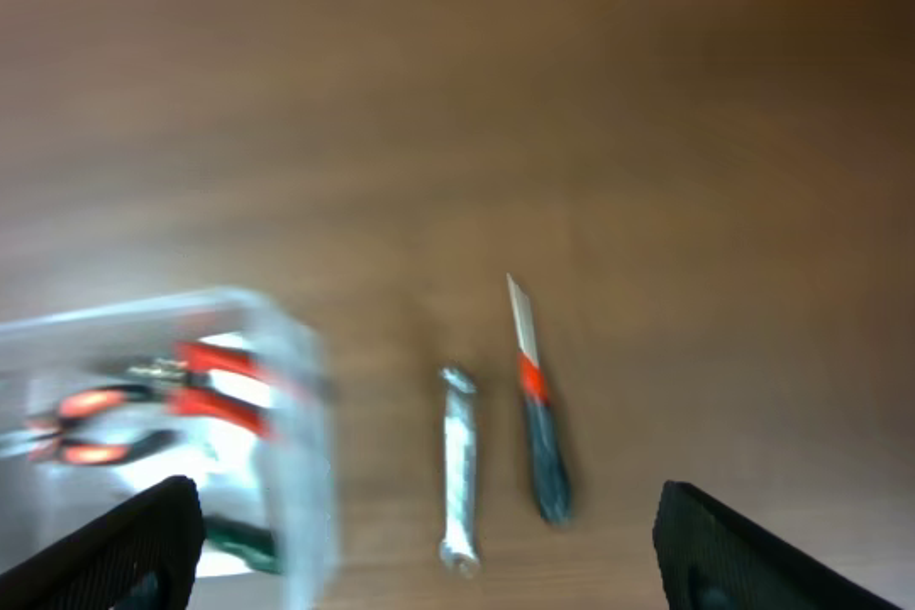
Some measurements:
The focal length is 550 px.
Q: What's the depth of the red-and-black screwdriver in this frame?
A: Roughly 13.4 inches.
Q: How far off are the gripper fingertips from the small silver wrench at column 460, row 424?
A: Close to 10.2 inches.
Q: By how much, and which way, is the red-and-black screwdriver off to the side of the gripper?
A: From here, 2.9 inches right.
